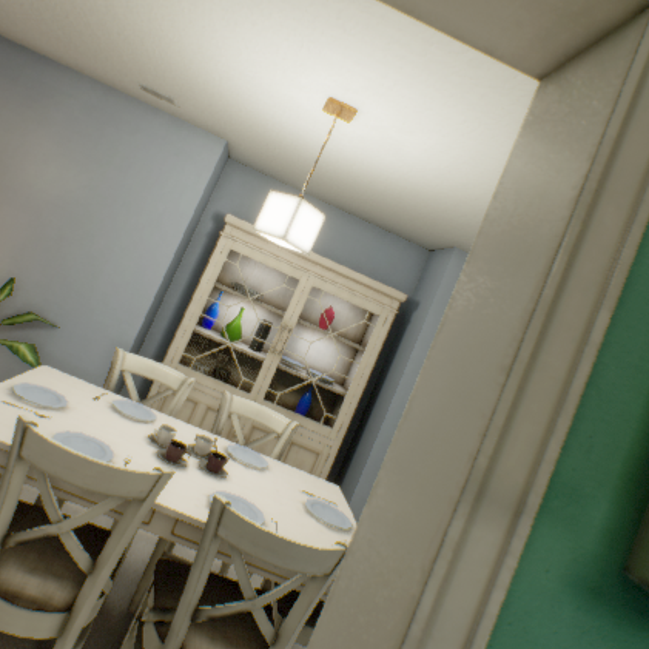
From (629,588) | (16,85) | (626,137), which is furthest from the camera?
(16,85)

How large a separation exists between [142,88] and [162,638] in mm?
2994

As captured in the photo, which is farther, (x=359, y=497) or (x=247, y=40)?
(x=359, y=497)

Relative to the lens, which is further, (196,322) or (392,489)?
(196,322)

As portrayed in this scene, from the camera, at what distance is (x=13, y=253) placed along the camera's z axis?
3340 mm

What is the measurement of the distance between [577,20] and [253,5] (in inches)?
52.9

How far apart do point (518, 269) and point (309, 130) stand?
7.34 ft

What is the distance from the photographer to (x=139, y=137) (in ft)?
11.2

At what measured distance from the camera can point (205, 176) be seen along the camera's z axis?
11.5 feet

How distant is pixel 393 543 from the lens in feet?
2.30

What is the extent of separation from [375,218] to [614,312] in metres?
3.50

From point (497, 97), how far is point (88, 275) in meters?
2.95

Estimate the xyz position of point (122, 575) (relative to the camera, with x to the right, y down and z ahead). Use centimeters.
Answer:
(-102, 124, 260)

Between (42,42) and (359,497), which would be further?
(359,497)

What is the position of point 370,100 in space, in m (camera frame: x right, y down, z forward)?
(0.19, -0.95, 2.00)

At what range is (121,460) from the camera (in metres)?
1.93

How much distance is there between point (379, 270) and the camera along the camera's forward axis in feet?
14.2

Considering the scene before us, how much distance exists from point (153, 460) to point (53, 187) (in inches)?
92.8

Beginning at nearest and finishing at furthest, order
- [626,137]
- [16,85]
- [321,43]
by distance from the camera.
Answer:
[626,137], [321,43], [16,85]

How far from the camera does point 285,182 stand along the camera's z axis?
4066 mm

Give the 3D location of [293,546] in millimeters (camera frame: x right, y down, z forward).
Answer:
(-96, 626, 1518)

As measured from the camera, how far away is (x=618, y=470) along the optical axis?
2.13 feet

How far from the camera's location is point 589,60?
0.68 meters
